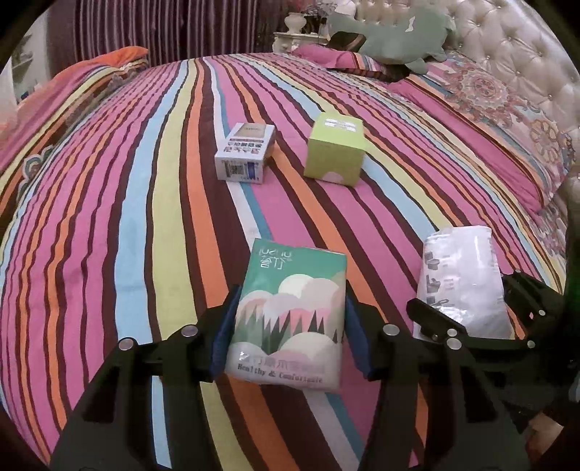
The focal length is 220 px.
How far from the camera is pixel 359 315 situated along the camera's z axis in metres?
0.086

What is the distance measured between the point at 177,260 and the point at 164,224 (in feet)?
0.134

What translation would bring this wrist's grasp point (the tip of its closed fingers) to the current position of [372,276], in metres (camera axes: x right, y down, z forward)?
(0.063, -0.003, 0.032)

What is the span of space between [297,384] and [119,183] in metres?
0.263

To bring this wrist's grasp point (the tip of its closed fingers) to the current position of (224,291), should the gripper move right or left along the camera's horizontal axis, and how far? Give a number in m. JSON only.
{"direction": "left", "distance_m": 0.044}

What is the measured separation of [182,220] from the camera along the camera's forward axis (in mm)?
175

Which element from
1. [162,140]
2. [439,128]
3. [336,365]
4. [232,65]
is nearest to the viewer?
[336,365]

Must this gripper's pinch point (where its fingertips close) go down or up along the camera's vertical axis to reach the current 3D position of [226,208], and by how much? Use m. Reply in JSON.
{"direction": "up", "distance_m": 0.058}

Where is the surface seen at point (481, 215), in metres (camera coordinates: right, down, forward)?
(0.280, -0.030, 0.236)

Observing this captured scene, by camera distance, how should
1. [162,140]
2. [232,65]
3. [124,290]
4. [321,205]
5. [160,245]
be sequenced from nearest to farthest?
[124,290]
[160,245]
[321,205]
[162,140]
[232,65]

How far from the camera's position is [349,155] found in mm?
195

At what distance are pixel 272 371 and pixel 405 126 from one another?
0.483 m

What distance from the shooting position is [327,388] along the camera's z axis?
0.250ft

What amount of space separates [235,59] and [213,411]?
110.9cm

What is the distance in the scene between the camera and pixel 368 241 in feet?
0.599

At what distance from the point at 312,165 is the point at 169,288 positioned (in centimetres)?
16.8

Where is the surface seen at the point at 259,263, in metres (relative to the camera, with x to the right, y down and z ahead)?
(-0.015, 0.013, 0.105)

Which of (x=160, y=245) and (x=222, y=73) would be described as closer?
(x=160, y=245)

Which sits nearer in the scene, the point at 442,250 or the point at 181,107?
the point at 442,250

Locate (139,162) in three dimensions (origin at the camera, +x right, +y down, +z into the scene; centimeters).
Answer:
(-18.6, -9.0, 22.0)

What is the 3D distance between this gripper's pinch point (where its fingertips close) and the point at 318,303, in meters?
0.040

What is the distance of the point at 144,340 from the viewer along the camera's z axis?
0.113 metres

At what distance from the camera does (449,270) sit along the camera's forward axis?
0.124 meters

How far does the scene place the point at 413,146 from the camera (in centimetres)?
32.7

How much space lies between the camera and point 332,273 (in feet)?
0.337

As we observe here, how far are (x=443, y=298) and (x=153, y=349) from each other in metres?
0.163

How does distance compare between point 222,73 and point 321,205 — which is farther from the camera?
point 222,73
